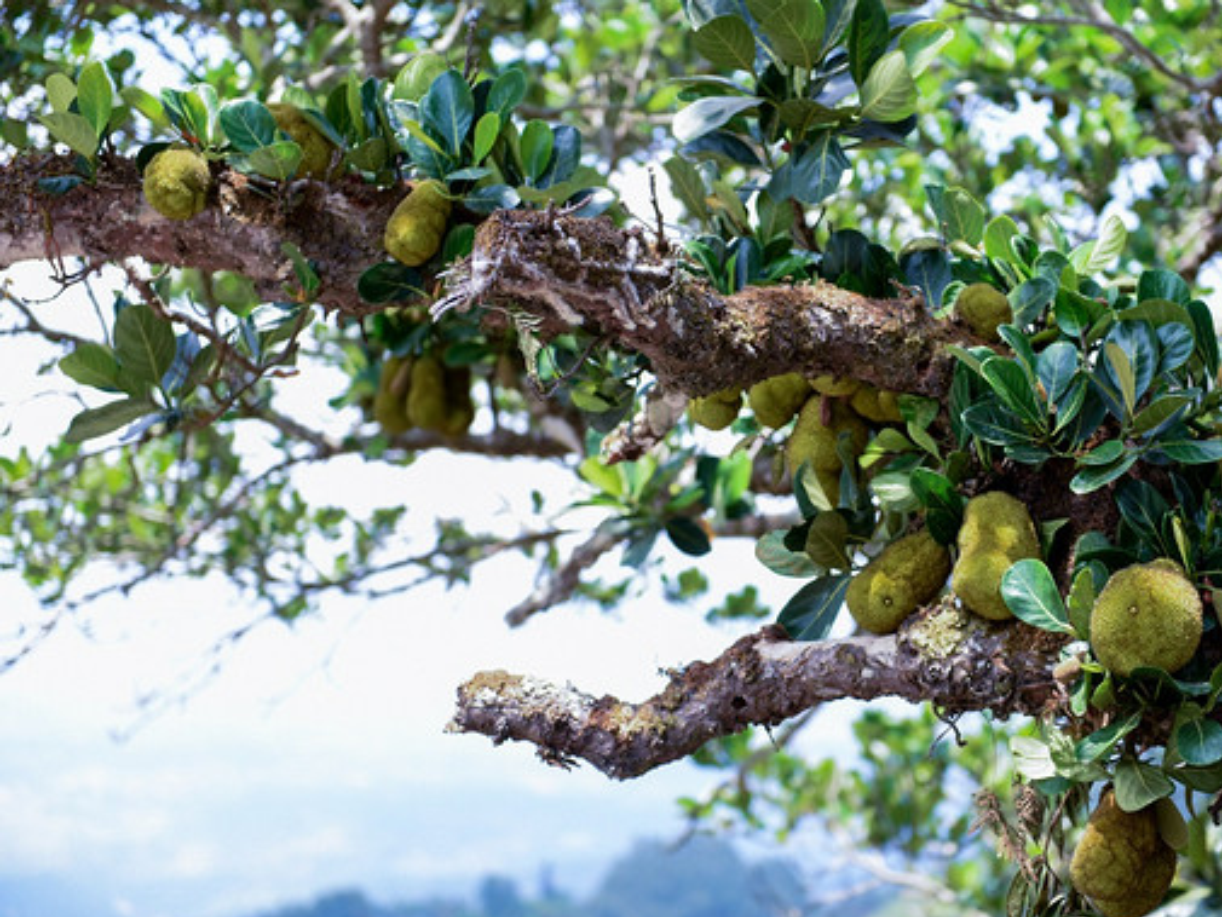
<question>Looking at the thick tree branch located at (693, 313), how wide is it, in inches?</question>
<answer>~5 inches</answer>
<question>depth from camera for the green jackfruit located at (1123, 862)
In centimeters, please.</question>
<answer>~248 centimeters</answer>
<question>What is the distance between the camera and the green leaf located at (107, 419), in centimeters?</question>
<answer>~278 centimeters</answer>
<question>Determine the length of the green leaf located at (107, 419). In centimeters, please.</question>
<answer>~13 centimeters</answer>
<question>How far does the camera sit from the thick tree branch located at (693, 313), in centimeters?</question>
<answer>~248 centimeters</answer>
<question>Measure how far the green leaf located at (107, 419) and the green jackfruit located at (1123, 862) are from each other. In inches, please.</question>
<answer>~59 inches</answer>
